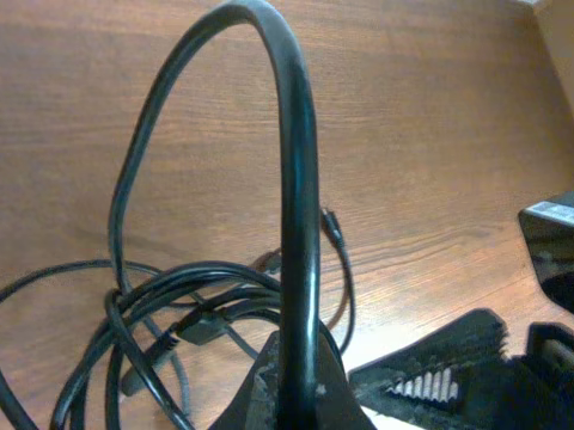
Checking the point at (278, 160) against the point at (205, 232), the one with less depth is the point at (205, 232).
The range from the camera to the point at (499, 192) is 0.566 metres.
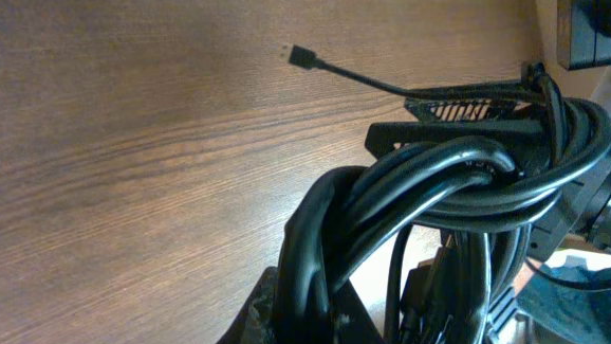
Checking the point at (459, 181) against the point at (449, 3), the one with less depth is the point at (459, 181).
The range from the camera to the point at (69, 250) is 0.232 metres.
